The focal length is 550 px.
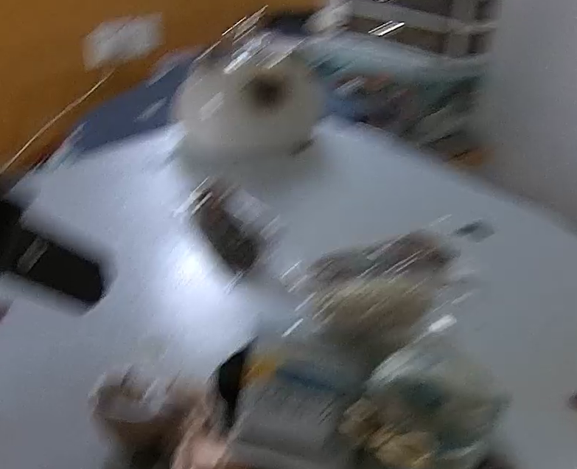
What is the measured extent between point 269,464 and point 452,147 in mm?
1229

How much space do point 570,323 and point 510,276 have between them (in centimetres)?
7.2

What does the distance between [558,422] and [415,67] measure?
39.91 inches

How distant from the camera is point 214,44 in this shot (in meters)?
1.41

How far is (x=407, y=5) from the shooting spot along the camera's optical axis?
1221 millimetres

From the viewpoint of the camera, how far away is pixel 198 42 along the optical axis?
4.535 feet

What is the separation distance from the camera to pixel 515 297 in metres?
0.43

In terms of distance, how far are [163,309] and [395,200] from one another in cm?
27.5

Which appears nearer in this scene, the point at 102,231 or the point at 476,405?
the point at 476,405

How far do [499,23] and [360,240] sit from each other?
3.582ft

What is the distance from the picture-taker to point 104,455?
283 millimetres

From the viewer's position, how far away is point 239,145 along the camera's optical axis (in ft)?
2.09

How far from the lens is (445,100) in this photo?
1.29m

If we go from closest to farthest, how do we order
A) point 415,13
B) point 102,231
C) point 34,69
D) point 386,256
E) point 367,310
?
point 367,310 → point 386,256 → point 102,231 → point 34,69 → point 415,13

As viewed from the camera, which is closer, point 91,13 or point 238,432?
point 238,432

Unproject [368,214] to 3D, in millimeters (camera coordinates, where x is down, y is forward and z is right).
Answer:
(-21, 535, 77)

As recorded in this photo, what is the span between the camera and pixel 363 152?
0.68 meters

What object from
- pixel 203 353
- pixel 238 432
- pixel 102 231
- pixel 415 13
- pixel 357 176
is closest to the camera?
pixel 238 432

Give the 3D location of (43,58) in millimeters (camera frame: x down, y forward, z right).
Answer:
(-415, 1103, -547)

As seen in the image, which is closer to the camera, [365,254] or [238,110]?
[365,254]

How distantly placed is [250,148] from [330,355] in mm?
378

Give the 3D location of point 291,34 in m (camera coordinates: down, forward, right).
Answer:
(-0.560, 1.458, -0.005)

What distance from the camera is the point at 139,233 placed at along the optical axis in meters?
0.50
